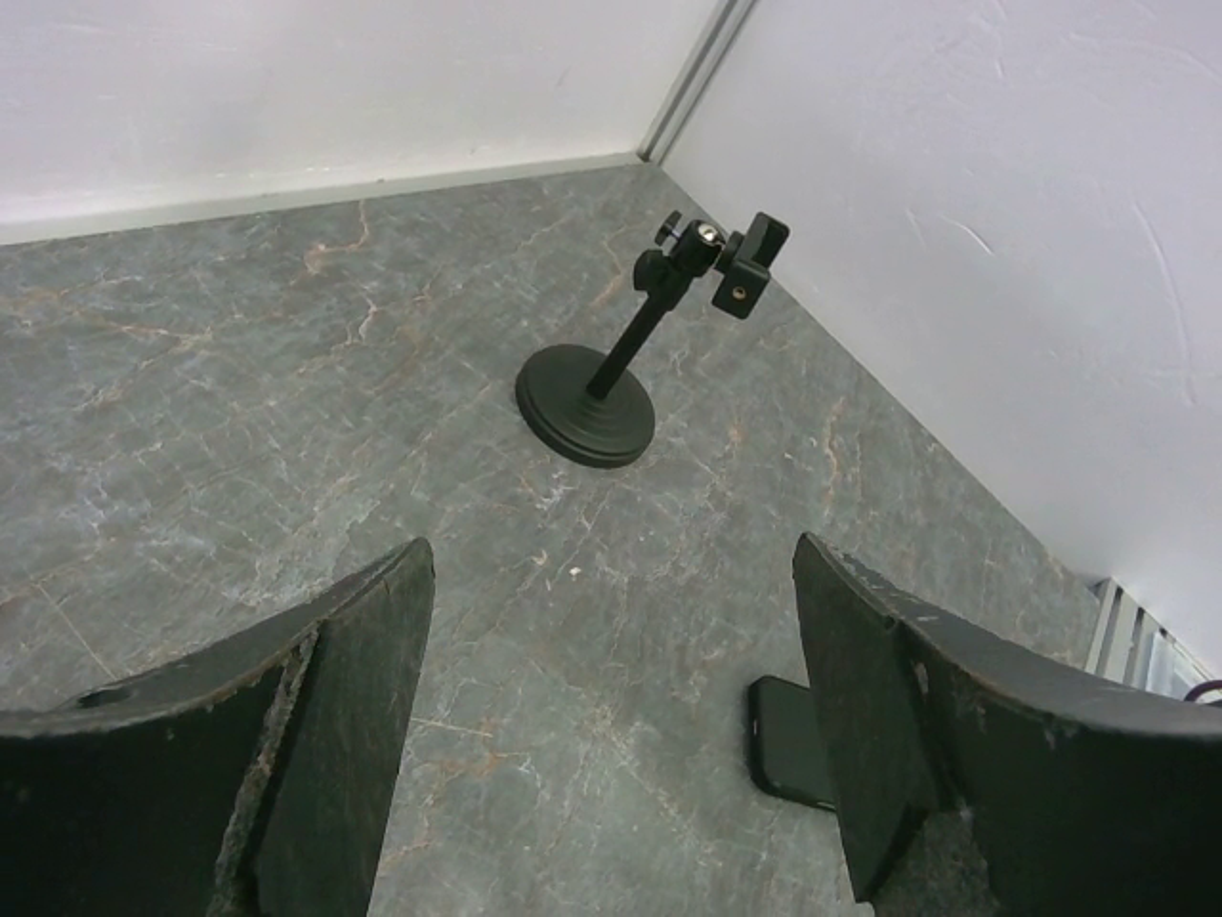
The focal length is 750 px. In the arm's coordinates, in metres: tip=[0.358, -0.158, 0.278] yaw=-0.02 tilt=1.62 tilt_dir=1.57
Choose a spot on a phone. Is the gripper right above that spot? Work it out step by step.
Phone: pixel (787, 759)
Where the gripper would land: (369, 876)
Gap right in the picture ≈ 0.234 m
Gap up in the picture ≈ 0.086 m
Picture right, in the arm's axes = (cos(yaw), sin(yaw)) = (cos(-0.02), sin(-0.02)) = (1.000, -0.020)
Picture up, in the arm's axes = (-sin(yaw), cos(yaw)) = (0.020, 1.000)
Move = gap right · picture right + gap up · picture up = 0.234 · (1.000, -0.020) + 0.086 · (0.020, 1.000) = (0.236, 0.081) m
New position = tip + move = (0.358, -0.158) + (0.236, 0.081) = (0.594, -0.077) m
Distance to move = √(0.236² + 0.081²) = 0.250 m
Lined up (within 0.02 m)? 0.250 ≥ 0.02, so no
